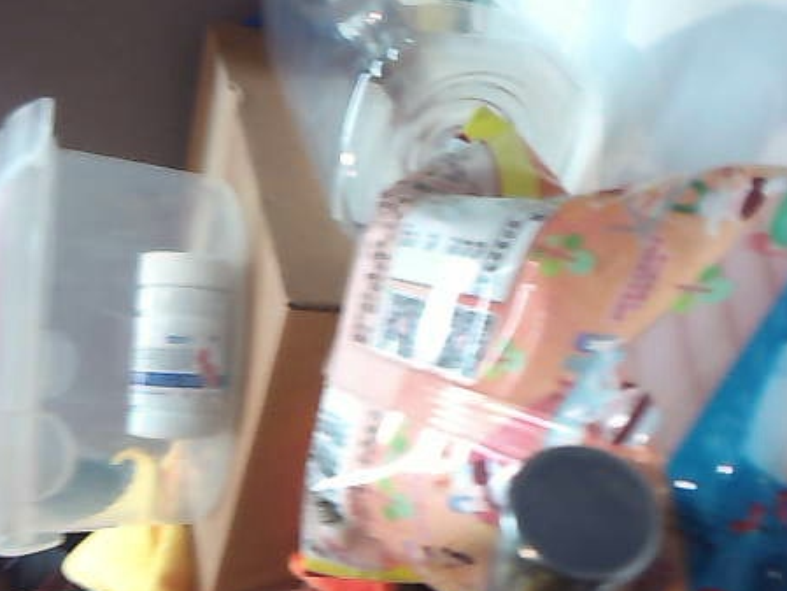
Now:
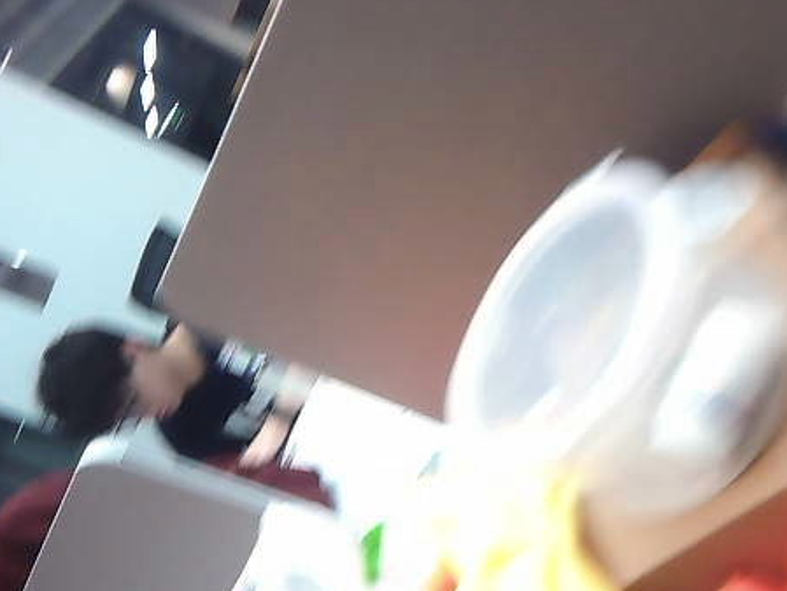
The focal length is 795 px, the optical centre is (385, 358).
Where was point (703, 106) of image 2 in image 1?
[179, 13]
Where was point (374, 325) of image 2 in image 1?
hidden
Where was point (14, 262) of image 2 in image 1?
out of view
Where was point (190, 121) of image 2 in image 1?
out of view
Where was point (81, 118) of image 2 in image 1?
out of view
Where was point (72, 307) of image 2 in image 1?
out of view
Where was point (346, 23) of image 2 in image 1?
out of view
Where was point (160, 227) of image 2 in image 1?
out of view
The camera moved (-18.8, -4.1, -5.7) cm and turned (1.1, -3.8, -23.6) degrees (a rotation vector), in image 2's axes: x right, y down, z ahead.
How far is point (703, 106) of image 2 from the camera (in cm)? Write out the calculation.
Match in image 1: (179, 13)
Lens distortion: small
With the camera's turn undone = (179, 13) rotated by (-1.1, 3.8, 23.6) degrees = (383, -8)
Shift in x = 383 - 703 = -320 px
Pixels from centre = 383 - 385 = -2 px
Depth = (focal length × move right - pixels from centre × move ahead) / shift = (795 × (-18.8) - (-2) × (-5.7)) / (-320) = (-14946 - 11.4) / (-320) = -14957.4 / (-320) = 46.7 cm
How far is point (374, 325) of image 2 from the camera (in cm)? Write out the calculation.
Match in image 1: hidden, so can't triangulate
Depth ≈ 61.9 cm
